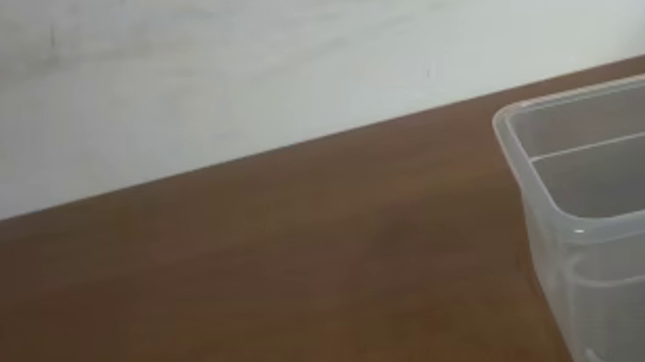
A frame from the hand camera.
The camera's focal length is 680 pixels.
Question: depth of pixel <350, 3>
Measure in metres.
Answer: 0.601 m

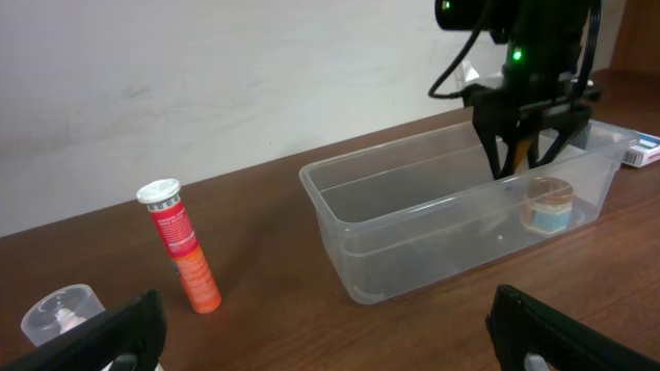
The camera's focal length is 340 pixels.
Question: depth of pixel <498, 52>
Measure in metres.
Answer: 0.761 m

